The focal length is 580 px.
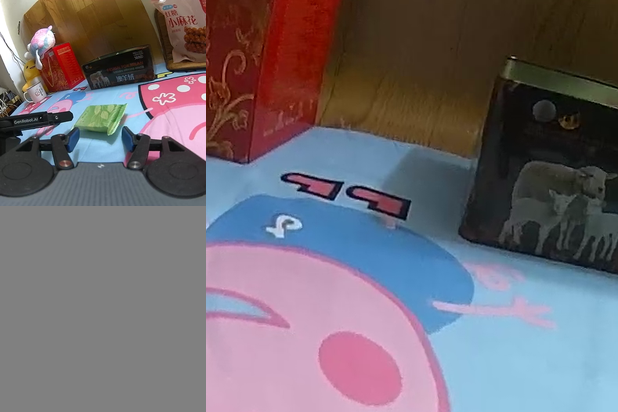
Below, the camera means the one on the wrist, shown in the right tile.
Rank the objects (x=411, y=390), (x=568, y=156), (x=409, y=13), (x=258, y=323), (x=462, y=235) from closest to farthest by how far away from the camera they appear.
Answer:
(x=411, y=390)
(x=258, y=323)
(x=568, y=156)
(x=462, y=235)
(x=409, y=13)

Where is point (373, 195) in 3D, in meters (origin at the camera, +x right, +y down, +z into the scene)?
(-0.021, -0.006, 0.324)

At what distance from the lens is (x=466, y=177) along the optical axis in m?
0.380

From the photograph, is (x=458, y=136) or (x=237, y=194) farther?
(x=458, y=136)

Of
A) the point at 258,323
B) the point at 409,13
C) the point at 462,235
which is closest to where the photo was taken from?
the point at 258,323

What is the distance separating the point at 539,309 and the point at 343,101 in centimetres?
27.3

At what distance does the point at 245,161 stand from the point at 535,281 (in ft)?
0.620

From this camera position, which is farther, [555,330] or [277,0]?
[277,0]

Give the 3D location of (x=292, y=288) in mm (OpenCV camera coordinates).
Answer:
(-48, 31, 228)

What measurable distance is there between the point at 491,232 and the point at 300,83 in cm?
17.7

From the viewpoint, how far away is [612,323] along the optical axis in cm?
24.0

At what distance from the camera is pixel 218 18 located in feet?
1.047

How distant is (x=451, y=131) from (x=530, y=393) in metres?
0.284

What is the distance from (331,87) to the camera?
45.4 cm

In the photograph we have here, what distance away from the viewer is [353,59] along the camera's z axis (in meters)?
0.444

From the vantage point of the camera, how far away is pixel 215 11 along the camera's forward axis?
31.8cm

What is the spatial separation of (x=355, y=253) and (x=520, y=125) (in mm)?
95

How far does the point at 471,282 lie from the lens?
0.832 feet

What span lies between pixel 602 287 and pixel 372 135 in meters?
0.217

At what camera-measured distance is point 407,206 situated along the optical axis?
1.041 ft

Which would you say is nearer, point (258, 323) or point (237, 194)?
point (258, 323)

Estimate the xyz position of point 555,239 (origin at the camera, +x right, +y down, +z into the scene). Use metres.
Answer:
(0.071, 0.016, 0.285)

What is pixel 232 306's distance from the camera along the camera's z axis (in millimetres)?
212
